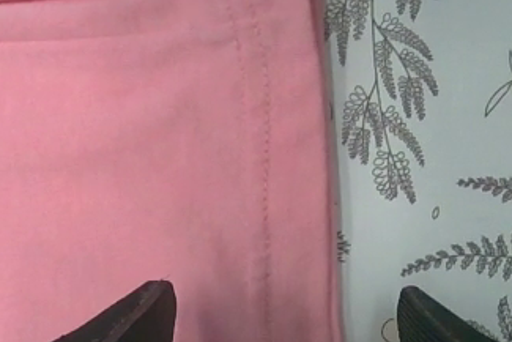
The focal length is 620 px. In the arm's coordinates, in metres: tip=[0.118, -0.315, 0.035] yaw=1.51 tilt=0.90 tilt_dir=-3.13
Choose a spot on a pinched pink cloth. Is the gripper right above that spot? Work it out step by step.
Pinched pink cloth: pixel (63, 98)
Going straight down, the gripper lands at: (288, 290)
Error right in the picture ≈ -0.064 m
Error up in the picture ≈ 0.053 m
Picture right, in the arm's axes = (cos(yaw), sin(yaw)) = (cos(1.51), sin(1.51)) = (0.061, 0.998)
Picture up, in the arm's axes = (-sin(yaw), cos(yaw)) = (-0.998, 0.061)
Move = error right × picture right + error up × picture up = -0.064 × (0.061, 0.998) + 0.053 × (-0.998, 0.061) = (-0.057, -0.061) m
Target = tip + move = (0.118, -0.315) + (-0.057, -0.061) = (0.061, -0.376) m
Distance to move = √((-0.057)² + (-0.061)²) = 0.083 m
Lined up (within 0.02 m)? 0.083 ≥ 0.02, so no
